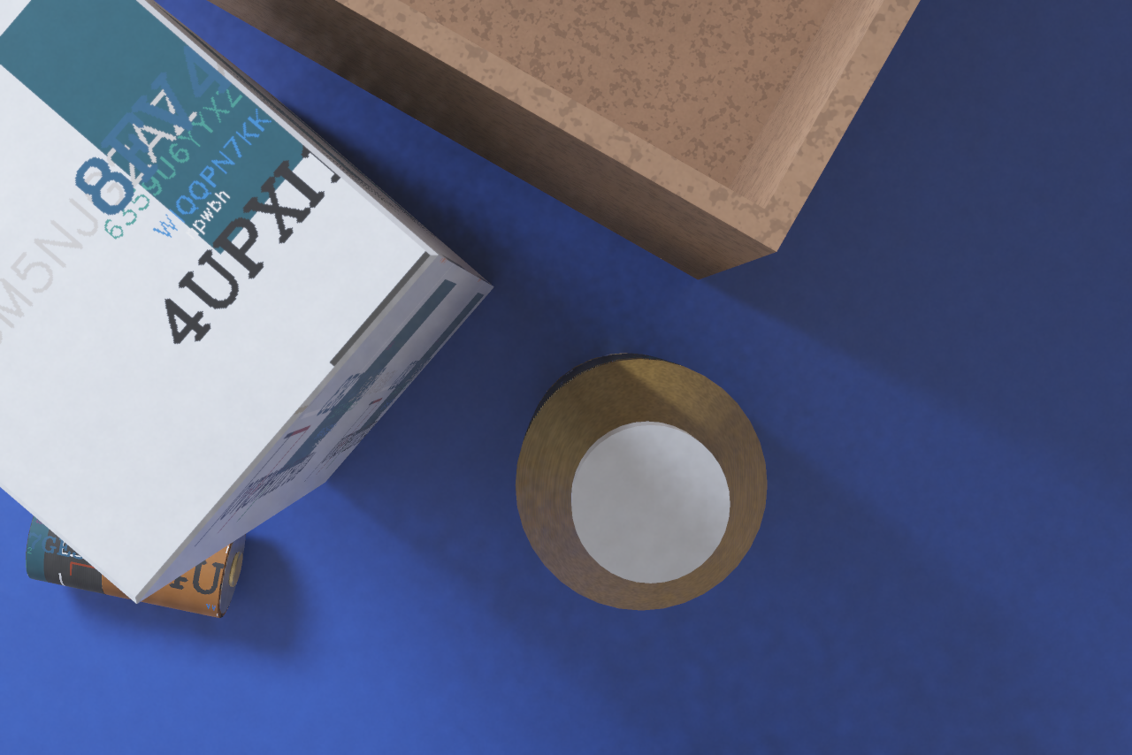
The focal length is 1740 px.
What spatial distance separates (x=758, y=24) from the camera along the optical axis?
1.487 feet

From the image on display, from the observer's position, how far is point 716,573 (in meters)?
0.363

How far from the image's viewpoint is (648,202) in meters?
0.328

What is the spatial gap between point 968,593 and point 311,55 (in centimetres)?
22.2

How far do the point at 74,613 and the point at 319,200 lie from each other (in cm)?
24.3

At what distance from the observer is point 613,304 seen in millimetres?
458

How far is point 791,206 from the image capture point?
11.33 inches

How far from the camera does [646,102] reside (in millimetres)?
454

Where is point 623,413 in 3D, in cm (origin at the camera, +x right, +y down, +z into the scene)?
(1.2, 0.7, 34.9)

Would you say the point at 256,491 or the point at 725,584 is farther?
the point at 725,584

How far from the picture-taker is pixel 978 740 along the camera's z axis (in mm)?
462

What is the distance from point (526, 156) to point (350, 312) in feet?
0.434

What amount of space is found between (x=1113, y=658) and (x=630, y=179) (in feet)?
0.763

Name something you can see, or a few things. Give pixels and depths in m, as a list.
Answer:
- bottle (639, 482): 0.328 m

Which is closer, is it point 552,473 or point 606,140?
point 606,140

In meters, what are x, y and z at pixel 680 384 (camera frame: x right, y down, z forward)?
(0.024, 0.001, 0.360)

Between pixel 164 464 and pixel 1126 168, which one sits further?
pixel 1126 168

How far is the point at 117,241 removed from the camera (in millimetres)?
255
